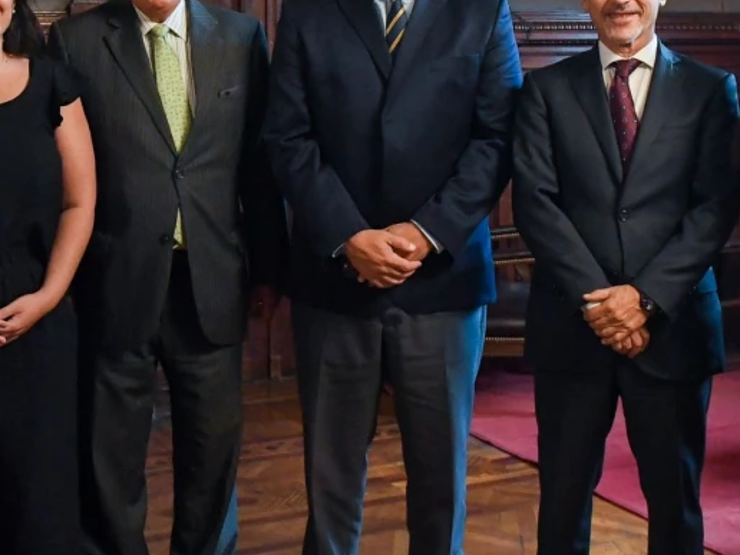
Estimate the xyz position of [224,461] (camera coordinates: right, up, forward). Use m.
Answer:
(-0.31, -0.38, 2.96)

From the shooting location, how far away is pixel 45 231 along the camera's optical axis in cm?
266

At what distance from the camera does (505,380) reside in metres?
5.53

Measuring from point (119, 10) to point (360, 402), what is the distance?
0.94m

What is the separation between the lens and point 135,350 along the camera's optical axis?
284 centimetres

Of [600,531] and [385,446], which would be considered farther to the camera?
[385,446]

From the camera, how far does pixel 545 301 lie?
9.04 feet

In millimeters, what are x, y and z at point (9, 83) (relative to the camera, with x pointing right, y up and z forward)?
(-678, 364, 2617)

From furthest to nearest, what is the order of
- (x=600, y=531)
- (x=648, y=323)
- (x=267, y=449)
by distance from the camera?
(x=267, y=449) > (x=600, y=531) > (x=648, y=323)

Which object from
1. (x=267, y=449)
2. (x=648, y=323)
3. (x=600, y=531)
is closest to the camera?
(x=648, y=323)

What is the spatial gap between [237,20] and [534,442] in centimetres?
221

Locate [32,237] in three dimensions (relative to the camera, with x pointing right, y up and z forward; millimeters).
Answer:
(-640, 76, 2651)

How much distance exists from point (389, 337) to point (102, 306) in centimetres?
58

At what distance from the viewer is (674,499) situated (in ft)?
8.98

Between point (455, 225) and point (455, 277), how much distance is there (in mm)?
132

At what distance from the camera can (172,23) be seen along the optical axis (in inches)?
112

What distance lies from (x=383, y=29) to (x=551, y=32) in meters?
3.01

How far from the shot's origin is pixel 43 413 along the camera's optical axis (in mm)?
2672

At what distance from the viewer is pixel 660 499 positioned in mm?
2753

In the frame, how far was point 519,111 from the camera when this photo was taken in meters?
2.79

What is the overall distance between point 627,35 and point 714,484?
1.99m

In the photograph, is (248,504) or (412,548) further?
(248,504)

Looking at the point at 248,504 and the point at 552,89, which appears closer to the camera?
the point at 552,89
